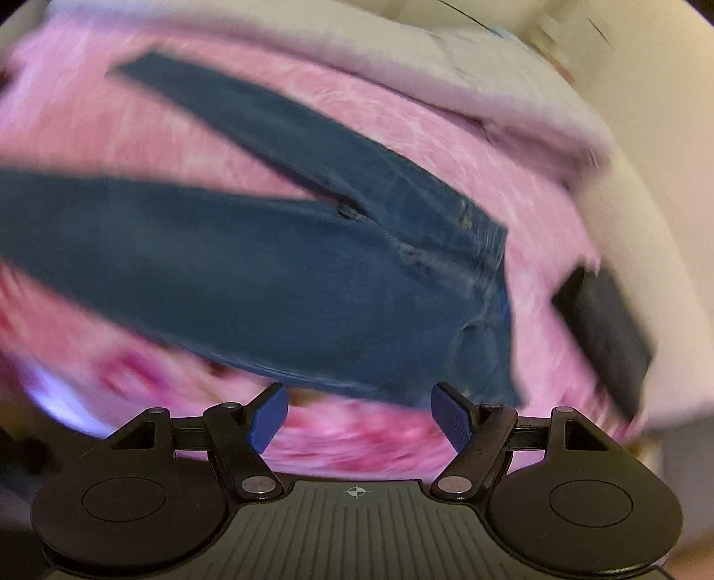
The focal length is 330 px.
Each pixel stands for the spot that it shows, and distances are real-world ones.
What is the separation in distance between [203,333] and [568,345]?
57.5cm

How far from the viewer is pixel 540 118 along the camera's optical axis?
0.74 meters

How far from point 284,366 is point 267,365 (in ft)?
0.08

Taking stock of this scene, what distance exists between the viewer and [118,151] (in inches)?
11.64

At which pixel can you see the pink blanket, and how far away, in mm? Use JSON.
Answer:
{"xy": [549, 250], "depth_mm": 623}

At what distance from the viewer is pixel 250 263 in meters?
0.32

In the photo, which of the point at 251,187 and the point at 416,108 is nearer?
the point at 251,187

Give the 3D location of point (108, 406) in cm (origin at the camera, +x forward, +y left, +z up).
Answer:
(18.2, 17.3, -7.1)

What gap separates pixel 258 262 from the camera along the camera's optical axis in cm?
32.4

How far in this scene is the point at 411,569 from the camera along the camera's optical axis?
35 millimetres

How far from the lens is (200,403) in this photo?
0.21 meters

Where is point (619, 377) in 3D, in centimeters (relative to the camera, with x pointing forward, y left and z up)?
(47.1, -53.6, -13.7)

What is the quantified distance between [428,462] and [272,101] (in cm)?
56.1

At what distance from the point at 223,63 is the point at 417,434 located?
678mm

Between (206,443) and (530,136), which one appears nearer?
(206,443)

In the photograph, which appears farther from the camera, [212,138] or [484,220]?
[484,220]

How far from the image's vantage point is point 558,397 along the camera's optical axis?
1.381ft

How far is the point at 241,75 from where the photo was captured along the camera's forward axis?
0.46 m
